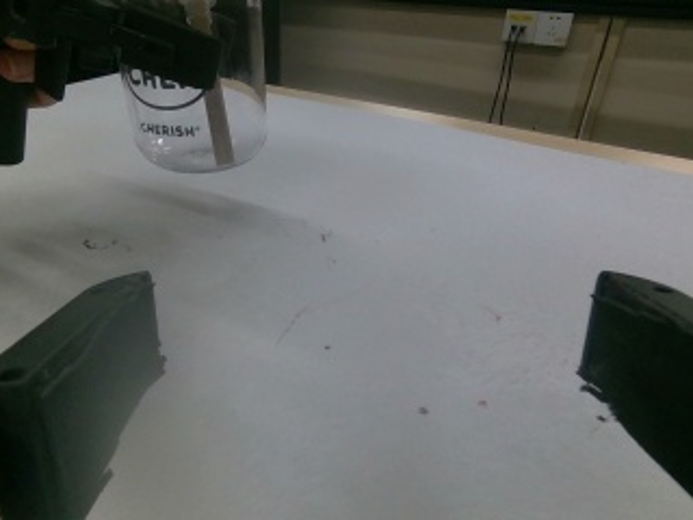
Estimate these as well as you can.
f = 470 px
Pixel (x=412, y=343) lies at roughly 197 millimetres from the camera.
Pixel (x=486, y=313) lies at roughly 214 millimetres from the camera.
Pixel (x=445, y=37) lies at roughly 1425 millimetres from the camera.
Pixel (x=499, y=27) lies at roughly 1350 millimetres from the camera.
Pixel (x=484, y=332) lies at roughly 203 millimetres from the camera.
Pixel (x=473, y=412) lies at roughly 168 millimetres from the camera.
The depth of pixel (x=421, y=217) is 288 millimetres.
